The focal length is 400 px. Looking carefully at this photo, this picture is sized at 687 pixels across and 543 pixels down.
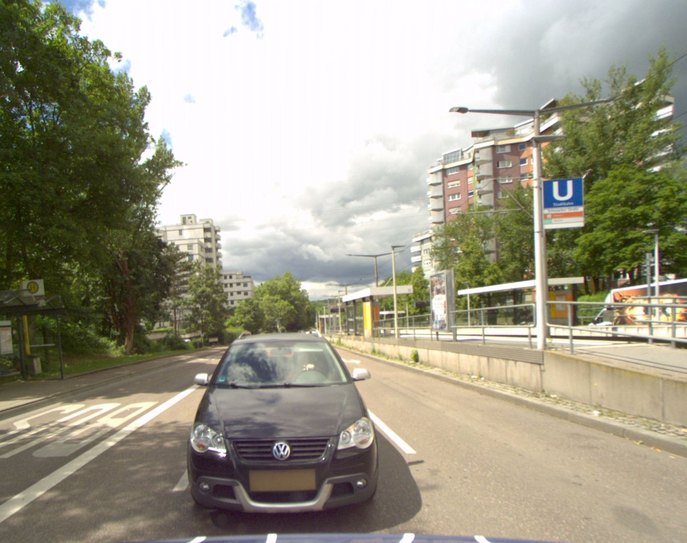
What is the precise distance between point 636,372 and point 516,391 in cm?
247

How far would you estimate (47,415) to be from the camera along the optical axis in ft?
24.4

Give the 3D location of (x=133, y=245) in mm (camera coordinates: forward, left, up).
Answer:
(25367, 14082, 1802)

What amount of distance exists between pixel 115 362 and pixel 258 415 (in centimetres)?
1932

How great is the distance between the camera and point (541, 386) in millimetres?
8090

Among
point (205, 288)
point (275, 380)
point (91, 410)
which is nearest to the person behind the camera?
point (275, 380)

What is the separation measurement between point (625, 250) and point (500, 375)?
38.3 metres

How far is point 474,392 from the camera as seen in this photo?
945cm

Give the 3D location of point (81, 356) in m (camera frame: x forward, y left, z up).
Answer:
(21.31, 15.67, -4.94)

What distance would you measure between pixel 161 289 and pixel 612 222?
41.2 m

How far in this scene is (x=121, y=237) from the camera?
23868 mm

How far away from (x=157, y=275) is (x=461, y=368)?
2349 cm

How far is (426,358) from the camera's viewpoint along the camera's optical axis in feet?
46.5

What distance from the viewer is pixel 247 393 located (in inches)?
184

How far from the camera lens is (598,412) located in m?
6.80

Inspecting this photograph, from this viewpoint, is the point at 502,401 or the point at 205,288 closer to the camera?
the point at 502,401

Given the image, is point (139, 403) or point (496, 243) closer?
point (139, 403)

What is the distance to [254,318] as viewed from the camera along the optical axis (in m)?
66.5

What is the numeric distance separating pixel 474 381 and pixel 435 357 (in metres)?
2.78

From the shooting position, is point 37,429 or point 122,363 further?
point 122,363

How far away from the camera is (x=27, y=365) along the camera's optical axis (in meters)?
13.7

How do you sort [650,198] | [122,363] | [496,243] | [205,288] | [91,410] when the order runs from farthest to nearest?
[496,243]
[650,198]
[205,288]
[122,363]
[91,410]

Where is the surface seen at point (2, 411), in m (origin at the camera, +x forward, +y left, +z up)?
(7.23, 7.35, -2.93)
